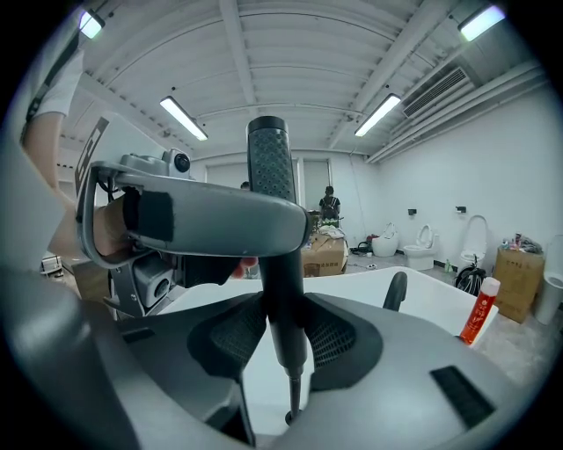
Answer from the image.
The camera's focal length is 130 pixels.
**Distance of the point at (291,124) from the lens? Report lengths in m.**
About 2.826 meters.

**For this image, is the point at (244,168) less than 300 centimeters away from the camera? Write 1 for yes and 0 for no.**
0

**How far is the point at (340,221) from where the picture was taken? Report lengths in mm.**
About 3937 millimeters.

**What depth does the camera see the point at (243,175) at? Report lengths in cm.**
About 417.0 centimeters.

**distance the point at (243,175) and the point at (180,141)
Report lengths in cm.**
About 217.8 centimeters.

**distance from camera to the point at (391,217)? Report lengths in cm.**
About 338.0 centimeters.

